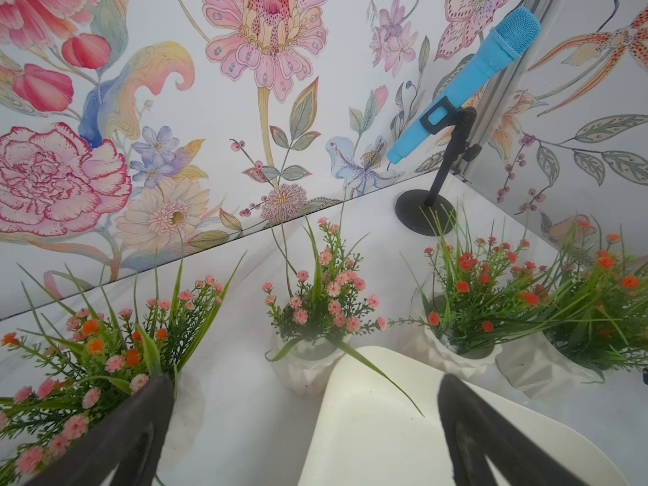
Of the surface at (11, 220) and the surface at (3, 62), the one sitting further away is the surface at (11, 220).
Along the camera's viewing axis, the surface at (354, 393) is 310 mm out.
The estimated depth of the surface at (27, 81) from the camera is 226 mm.
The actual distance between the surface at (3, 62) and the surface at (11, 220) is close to 163 mm.
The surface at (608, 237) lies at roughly 497 mm from the camera.
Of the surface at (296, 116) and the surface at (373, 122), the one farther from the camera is the surface at (373, 122).
